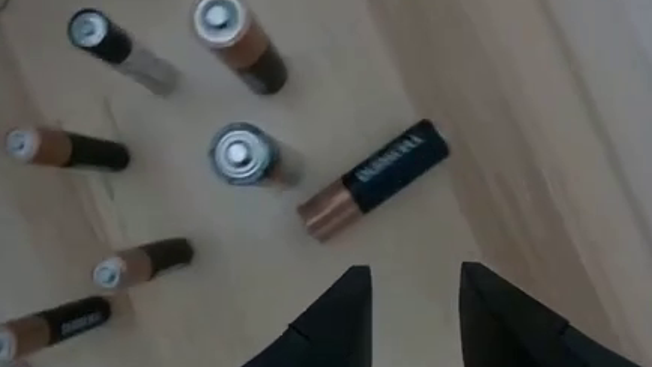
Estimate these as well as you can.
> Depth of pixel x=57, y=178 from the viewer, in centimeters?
The range from the camera to pixel x=57, y=178 is 16.5cm.
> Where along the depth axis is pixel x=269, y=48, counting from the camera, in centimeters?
The z-distance from the camera to pixel x=269, y=48 is 13.2cm.
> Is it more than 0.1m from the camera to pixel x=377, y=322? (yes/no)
yes
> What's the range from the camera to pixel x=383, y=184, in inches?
From where the picture was taken, pixel x=383, y=184 is about 5.5in away.
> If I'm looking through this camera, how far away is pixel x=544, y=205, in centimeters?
The distance from the camera to pixel x=544, y=205 is 14.9cm.
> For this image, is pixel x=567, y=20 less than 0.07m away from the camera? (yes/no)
no
